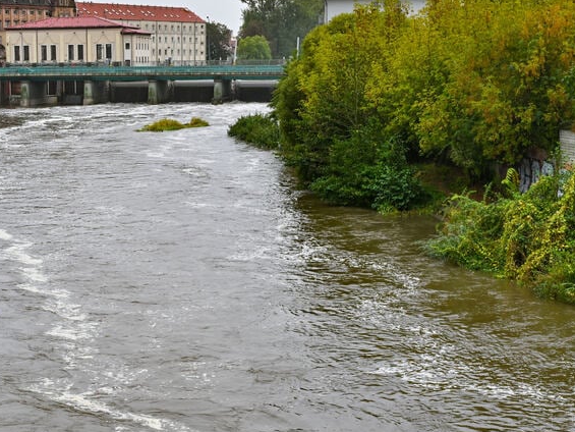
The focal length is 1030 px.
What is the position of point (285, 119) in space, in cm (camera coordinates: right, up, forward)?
(-9, 393, 4236)

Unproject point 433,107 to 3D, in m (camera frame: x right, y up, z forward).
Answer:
(3.93, 2.94, 28.40)

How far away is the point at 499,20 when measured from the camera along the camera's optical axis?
26423 mm

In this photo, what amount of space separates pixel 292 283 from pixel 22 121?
179ft

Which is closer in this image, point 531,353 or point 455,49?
point 531,353

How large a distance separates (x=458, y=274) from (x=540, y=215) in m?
2.07

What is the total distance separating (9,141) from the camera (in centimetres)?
5440

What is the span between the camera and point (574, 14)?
24947mm

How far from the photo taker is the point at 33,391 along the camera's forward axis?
1424cm

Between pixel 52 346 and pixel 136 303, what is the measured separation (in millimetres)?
2978

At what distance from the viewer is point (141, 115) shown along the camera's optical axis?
7861cm

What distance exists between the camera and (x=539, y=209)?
21793mm

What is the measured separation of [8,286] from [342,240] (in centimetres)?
929

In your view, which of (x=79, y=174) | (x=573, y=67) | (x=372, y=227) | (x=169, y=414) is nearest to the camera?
(x=169, y=414)

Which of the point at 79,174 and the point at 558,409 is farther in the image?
the point at 79,174

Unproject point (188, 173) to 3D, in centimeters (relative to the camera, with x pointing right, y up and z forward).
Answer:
(-373, 160, 3881)

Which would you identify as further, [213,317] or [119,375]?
[213,317]

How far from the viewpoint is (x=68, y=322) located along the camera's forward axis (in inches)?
695

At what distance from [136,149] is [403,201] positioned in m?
21.5

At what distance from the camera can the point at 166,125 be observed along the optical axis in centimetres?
6290

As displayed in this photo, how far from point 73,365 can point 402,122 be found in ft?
59.7

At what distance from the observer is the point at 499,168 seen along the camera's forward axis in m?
28.4

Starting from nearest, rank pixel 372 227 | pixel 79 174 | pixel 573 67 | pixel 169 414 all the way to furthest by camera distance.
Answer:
1. pixel 169 414
2. pixel 573 67
3. pixel 372 227
4. pixel 79 174
